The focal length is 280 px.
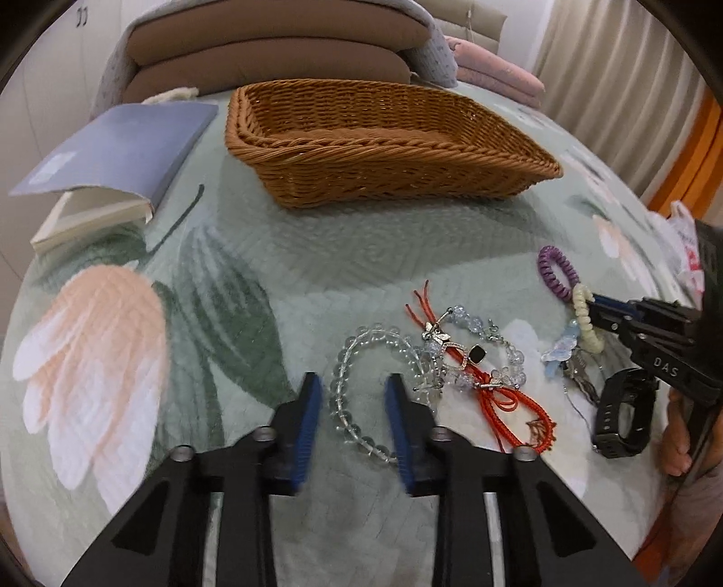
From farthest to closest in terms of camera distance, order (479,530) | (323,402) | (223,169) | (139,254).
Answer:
(223,169) → (139,254) → (323,402) → (479,530)

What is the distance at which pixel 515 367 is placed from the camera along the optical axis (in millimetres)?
144

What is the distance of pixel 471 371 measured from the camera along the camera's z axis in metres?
0.135

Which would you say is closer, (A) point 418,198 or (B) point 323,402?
(B) point 323,402

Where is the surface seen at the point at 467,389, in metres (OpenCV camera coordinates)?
(0.058, 0.042, 0.132)

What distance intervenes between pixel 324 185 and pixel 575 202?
0.395 metres

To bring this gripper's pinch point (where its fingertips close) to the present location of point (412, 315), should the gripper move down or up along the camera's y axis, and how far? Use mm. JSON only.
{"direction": "up", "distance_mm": 31}

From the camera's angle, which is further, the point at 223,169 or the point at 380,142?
the point at 223,169

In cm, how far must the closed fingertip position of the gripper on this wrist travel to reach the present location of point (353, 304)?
4.3

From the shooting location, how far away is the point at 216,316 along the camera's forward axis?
0.135 m

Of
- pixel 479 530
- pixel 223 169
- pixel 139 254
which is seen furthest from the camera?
pixel 223 169

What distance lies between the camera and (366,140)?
13.2cm

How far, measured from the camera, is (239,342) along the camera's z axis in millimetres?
131

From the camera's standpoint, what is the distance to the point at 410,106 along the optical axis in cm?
26.3

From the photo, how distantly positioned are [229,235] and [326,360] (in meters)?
0.106

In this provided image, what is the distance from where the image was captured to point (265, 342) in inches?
5.23

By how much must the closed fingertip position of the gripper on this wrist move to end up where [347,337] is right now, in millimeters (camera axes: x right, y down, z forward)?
(-4, -20, 10)

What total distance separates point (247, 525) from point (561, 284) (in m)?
0.240

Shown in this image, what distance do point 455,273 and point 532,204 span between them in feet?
0.608

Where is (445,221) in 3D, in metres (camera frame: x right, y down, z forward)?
(0.070, -0.068, 0.202)

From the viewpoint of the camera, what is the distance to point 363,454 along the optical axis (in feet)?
0.365

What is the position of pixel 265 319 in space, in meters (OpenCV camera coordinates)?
(-0.047, 0.005, 0.139)

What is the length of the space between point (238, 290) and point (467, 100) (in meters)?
0.353

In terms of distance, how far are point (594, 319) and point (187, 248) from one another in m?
0.290

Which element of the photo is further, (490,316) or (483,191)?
(483,191)

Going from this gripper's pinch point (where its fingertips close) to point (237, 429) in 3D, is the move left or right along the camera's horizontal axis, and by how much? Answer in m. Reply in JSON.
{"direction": "left", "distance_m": 0.053}

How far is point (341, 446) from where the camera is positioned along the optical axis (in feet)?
0.368
